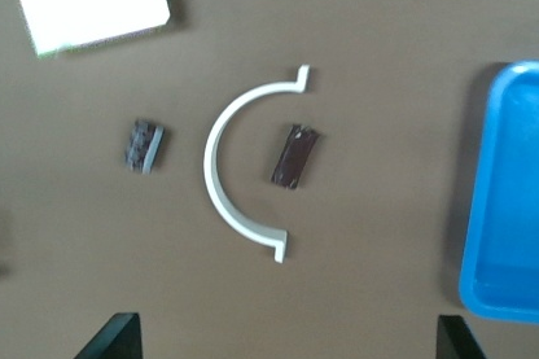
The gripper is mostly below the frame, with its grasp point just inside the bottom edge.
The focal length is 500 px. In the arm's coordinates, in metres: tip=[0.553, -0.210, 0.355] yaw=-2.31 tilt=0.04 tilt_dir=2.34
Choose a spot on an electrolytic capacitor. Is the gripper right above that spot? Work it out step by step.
Electrolytic capacitor: pixel (141, 147)
Where the gripper would land: (311, 167)
Offset right in the image ≈ -0.166 m
Offset up in the image ≈ 0.027 m
Image right, in the arm's axes = (cos(yaw), sin(yaw)) = (cos(-2.31), sin(-2.31)) = (-0.674, -0.739)
Image up, in the arm's axes = (-sin(yaw), cos(yaw)) = (0.739, -0.674)
Move = offset right × image right + offset up × image up = -0.166 × (-0.674, -0.739) + 0.027 × (0.739, -0.674) = (0.132, 0.104) m
Goal = tip + move = (0.553, -0.210) + (0.132, 0.104) = (0.685, -0.106) m
Distance to move = √(0.132² + 0.104²) = 0.168 m
Lined up (within 0.02 m)? 0.168 ≥ 0.02, so no
